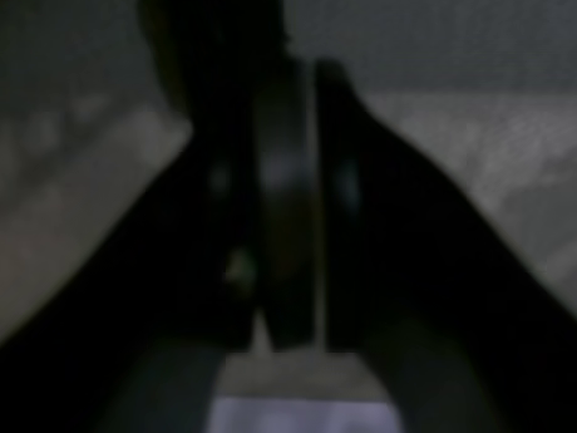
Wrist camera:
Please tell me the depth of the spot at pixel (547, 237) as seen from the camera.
35.9 inches

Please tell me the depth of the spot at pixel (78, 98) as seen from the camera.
33.1 inches

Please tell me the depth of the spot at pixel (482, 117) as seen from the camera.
31.0 inches

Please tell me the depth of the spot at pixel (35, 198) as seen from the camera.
37.5 inches

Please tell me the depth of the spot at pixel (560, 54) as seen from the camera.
28.8 inches

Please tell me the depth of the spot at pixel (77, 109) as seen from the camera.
33.4 inches

